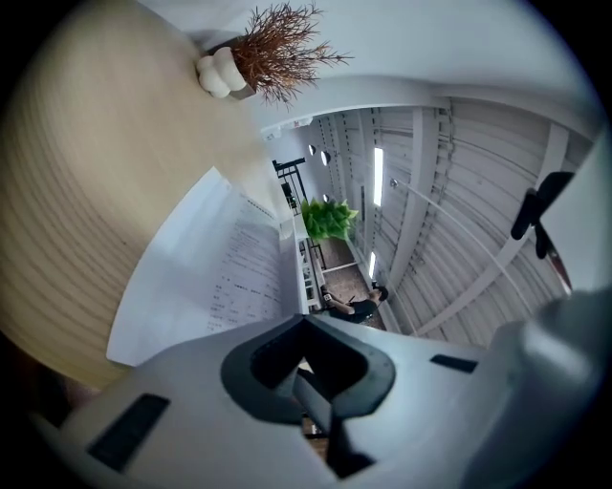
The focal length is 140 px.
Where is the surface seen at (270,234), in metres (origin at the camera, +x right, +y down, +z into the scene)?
(-0.062, -0.016, 0.247)

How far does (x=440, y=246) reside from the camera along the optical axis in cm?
202.2

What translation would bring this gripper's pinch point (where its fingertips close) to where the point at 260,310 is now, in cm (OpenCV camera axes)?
(-5.8, 2.2, 3.8)

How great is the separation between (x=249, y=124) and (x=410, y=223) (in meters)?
2.795

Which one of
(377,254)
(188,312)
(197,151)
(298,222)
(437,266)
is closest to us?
(188,312)

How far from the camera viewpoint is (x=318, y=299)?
5.188 feet

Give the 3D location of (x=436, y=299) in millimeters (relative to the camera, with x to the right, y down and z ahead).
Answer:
(2681, 1147, 2251)

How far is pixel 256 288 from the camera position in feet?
0.529

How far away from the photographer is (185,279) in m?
0.103

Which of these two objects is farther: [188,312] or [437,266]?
[437,266]

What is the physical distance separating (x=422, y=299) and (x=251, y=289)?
156.35 inches

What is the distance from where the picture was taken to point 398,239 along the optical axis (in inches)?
127.37

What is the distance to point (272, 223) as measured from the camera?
0.886 ft

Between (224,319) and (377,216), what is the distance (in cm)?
449.2

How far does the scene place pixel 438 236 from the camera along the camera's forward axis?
2022 mm

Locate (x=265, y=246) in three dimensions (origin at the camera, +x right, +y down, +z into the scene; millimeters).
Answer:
(-62, 5, 218)

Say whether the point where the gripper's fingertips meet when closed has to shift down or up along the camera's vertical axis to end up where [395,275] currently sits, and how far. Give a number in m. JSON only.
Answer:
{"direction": "down", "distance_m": 0.768}

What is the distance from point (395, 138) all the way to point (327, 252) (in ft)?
11.288

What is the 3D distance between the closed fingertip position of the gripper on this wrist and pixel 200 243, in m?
0.133

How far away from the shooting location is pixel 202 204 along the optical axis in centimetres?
15.3

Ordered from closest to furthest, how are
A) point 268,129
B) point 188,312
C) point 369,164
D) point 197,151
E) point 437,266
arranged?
point 188,312
point 197,151
point 268,129
point 437,266
point 369,164

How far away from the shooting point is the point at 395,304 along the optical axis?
370.1cm

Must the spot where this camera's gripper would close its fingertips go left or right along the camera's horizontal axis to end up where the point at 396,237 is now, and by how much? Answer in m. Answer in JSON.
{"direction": "right", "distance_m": 2.282}

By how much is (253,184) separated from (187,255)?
320 millimetres

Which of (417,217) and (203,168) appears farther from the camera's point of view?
(417,217)

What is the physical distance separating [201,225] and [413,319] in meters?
4.653

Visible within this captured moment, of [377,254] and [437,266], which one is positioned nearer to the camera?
[437,266]
